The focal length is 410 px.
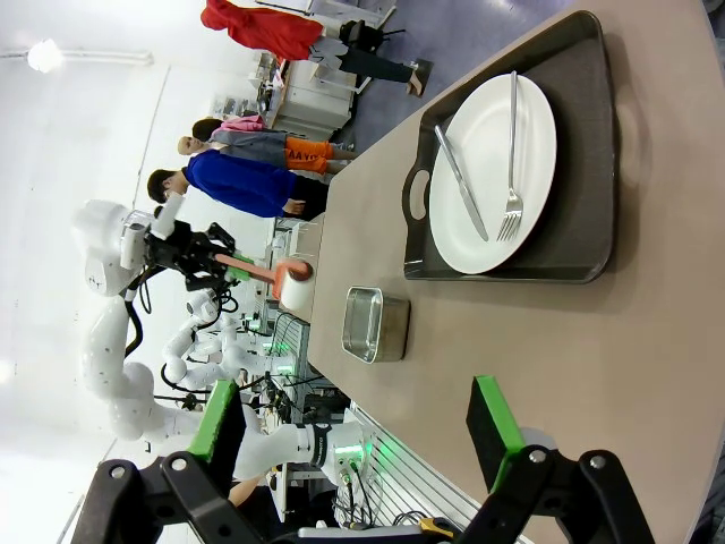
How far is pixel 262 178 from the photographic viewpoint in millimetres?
2572

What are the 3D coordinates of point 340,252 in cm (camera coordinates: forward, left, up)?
(109.4, 6.2, 7.3)

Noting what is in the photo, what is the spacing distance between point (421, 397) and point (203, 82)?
4906 mm

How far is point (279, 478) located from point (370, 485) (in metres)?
1.40

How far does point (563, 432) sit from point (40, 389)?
530.6 cm

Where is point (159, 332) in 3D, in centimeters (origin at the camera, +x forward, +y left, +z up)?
(433.1, 236.2, -61.4)

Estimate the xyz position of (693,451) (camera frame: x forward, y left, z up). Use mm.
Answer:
(214, -244, -127)

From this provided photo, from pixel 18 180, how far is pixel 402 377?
5107 millimetres

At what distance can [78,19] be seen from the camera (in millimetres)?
3136

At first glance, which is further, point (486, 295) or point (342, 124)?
point (342, 124)

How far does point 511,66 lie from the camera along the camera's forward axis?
0.47 m

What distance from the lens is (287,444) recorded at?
103.2 cm

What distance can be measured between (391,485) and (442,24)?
281.3 centimetres

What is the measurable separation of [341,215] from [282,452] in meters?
0.67

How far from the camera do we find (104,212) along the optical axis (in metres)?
0.60

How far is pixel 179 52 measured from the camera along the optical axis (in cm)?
402.4

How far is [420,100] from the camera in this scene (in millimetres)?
2675

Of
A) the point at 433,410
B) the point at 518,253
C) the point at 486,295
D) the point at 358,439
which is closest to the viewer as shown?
the point at 518,253

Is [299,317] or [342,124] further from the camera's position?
[342,124]

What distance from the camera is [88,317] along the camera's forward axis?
3.91m

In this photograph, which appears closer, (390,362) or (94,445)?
(390,362)

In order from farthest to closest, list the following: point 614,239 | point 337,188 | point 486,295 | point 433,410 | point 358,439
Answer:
point 337,188, point 358,439, point 433,410, point 486,295, point 614,239

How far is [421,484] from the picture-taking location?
815 millimetres
